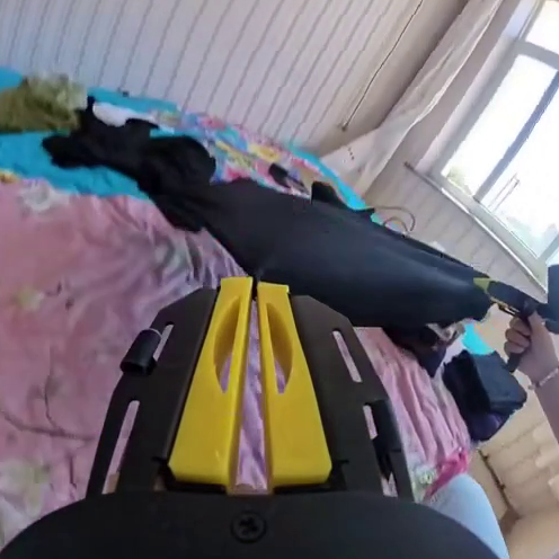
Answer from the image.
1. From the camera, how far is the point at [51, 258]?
About 47.0 centimeters from the camera.
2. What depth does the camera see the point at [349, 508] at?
Around 4.9 centimeters.
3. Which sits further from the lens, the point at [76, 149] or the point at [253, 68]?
The point at [253, 68] is the farther one.
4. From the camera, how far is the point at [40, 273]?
It's 43.7 centimeters away.
